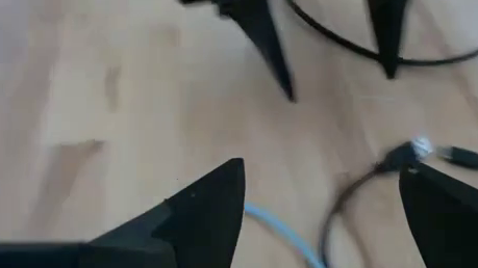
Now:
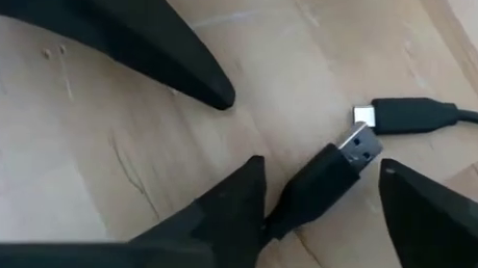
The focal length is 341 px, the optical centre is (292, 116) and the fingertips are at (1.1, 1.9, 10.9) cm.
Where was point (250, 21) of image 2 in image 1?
[386, 101]
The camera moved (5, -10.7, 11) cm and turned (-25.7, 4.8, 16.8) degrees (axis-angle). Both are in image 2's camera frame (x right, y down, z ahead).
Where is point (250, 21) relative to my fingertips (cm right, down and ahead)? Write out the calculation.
Match in image 1: (386, 101)
Lens distortion: small
Without the rotation = (386, 101) rotated by (25.7, -4.8, -16.8) degrees = (334, -90)
Disparity in y = -90 - 21 = -111 px
Pixels from centre = -90 - 116 = -206 px
Depth = (focal length × move down - pixels from centre × move ahead) / disparity = (341 × (-10.7) - (-206) × 11) / (-111) = (-3648.7 - (-2266)) / (-111) = -1382.7 / (-111) = 12.5 cm
Right of the camera = (x - centre x) × depth / focal length = (250 - 292) × 12.5 / 341 = -1.5 cm
Down from the camera = (y - centre y) × depth / focal length = (21 - 116) × 12.5 / 341 = -3.5 cm
Offset = (right, down, depth) - fingertips = (-1.5, -3.5, 12.5) - (1.1, 1.9, 10.9) = (-2.6, -5.4, 1.6) cm
Would the fingertips close on that exact spot? no
